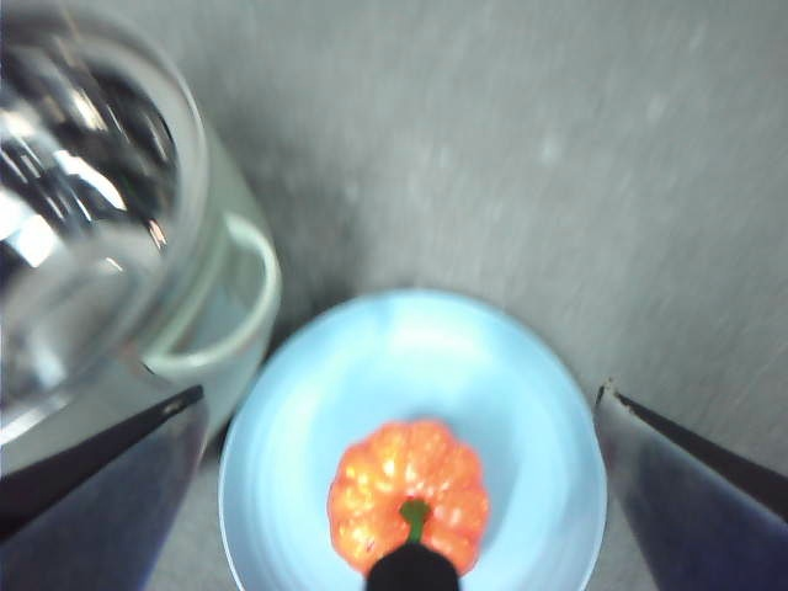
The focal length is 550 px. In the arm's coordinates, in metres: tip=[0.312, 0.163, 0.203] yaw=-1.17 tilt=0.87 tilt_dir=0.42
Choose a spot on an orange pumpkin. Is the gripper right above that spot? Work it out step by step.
Orange pumpkin: at (409, 498)
Going straight down, the gripper lands at: (405, 491)
Offset right in the image ≈ 0.001 m
Offset up in the image ≈ -0.003 m
Image right, in the arm's axes = (cos(yaw), sin(yaw)) = (cos(-1.17), sin(-1.17)) = (0.390, -0.921)
Image up, in the arm's axes = (-sin(yaw), cos(yaw)) = (0.921, 0.390)
Move = offset right × image right + offset up × image up = 0.001 × (0.390, -0.921) + (-0.003) × (0.921, 0.390) = (-0.002, -0.002) m
New position = tip + move = (0.312, 0.163) + (-0.002, -0.002) = (0.310, 0.161) m
Distance to move = √((-0.002)² + (-0.002)²) = 0.003 m
Lined up (within 0.02 m)? 0.003 < 0.02, so yes
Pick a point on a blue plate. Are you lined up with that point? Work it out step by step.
Blue plate: at (297, 469)
Going straight down, the gripper lands at: (405, 491)
Offset right in the image ≈ -0.062 m
Offset up in the image ≈ 0.021 m
Image right, in the arm's axes = (cos(yaw), sin(yaw)) = (cos(-1.17), sin(-1.17)) = (0.390, -0.921)
Image up, in the arm's axes = (-sin(yaw), cos(yaw)) = (0.921, 0.390)
Move = offset right × image right + offset up × image up = -0.062 × (0.390, -0.921) + 0.021 × (0.921, 0.390) = (-0.005, 0.065) m
New position = tip + move = (0.312, 0.163) + (-0.005, 0.065) = (0.307, 0.228) m
Distance to move = √((-0.005)² + 0.065²) = 0.065 m
Lined up (within 0.02 m)? 0.065 ≥ 0.02, so no
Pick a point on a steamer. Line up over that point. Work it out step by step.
Steamer: at (209, 308)
Going straight down, the gripper lands at: (405, 491)
Offset right in the image ≈ -0.085 m
Offset up in the image ≈ 0.066 m
Image right, in the arm's axes = (cos(yaw), sin(yaw)) = (cos(-1.17), sin(-1.17)) = (0.390, -0.921)
Image up, in the arm's axes = (-sin(yaw), cos(yaw)) = (0.921, 0.390)
Move = offset right × image right + offset up × image up = -0.085 × (0.390, -0.921) + 0.066 × (0.921, 0.390) = (0.028, 0.104) m
New position = tip + move = (0.312, 0.163) + (0.028, 0.104) = (0.340, 0.267) m
Distance to move = √(0.028² + 0.104²) = 0.108 m
Lined up to begin with (within 0.02 m)? 0.108 ≥ 0.02, so no
